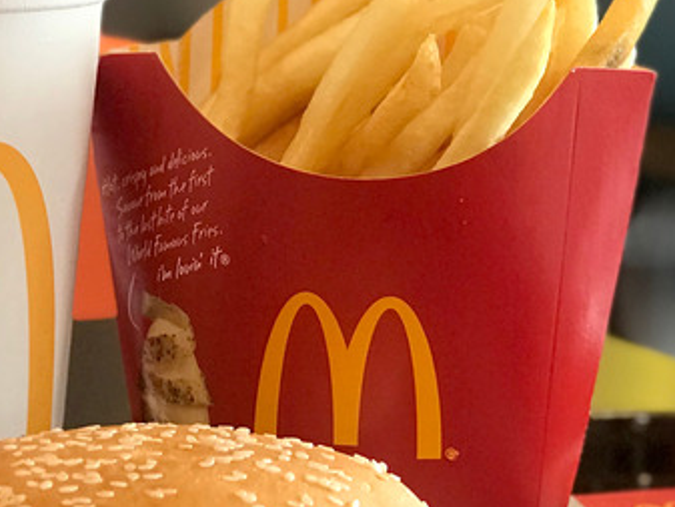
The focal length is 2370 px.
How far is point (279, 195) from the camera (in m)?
0.473
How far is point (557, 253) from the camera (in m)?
0.464
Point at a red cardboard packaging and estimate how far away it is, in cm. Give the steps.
Pixel: (375, 283)
Edge pixels: (99, 169), (591, 373)
Apparent size = √((591 - 99)² + (373 - 169)²) = 533 px
Real size ≈ 10.7 cm
Distance = focal length × real size / apparent size = 2370 × 10.7 / 533 = 47.6 cm
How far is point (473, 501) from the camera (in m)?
0.477
